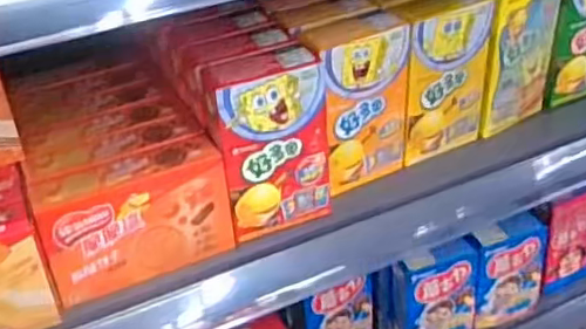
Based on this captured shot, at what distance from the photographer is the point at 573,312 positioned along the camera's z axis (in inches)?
40.66

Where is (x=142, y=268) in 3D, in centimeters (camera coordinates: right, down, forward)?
(-12.1, 8.4, 55.6)

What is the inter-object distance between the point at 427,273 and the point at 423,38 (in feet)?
0.876

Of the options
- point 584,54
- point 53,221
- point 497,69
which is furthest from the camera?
point 584,54

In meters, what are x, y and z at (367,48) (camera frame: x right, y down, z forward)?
(0.062, -0.096, 0.575)

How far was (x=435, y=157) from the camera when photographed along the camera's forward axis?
690 mm

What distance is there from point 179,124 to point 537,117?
0.394 m

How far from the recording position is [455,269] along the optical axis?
2.486 feet

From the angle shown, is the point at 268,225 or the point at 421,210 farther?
the point at 421,210

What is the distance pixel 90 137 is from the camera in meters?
0.569

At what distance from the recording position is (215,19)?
61.5cm

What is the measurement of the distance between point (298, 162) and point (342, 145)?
0.190 ft

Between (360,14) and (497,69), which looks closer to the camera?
(360,14)

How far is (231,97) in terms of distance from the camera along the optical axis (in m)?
0.515

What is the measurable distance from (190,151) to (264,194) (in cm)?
7.4

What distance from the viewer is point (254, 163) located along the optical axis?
555 millimetres

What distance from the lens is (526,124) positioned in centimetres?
74.1

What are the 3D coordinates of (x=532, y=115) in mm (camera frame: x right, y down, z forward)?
(249, -51, 730)

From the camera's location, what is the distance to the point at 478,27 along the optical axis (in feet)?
2.056

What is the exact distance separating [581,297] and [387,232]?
0.470m

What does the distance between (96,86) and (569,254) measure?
1.944ft

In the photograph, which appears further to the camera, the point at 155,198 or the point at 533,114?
the point at 533,114

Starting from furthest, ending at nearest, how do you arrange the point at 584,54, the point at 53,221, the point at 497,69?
the point at 584,54
the point at 497,69
the point at 53,221
